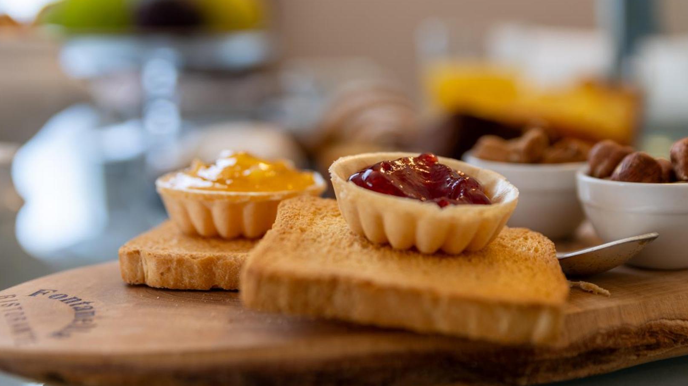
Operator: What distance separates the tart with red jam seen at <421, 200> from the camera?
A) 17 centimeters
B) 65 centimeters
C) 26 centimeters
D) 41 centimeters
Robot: D
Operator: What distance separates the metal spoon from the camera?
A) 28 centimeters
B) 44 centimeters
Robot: B
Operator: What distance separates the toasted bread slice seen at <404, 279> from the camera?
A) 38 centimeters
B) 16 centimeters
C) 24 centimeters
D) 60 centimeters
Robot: A
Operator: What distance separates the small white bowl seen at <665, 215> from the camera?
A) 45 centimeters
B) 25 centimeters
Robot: A
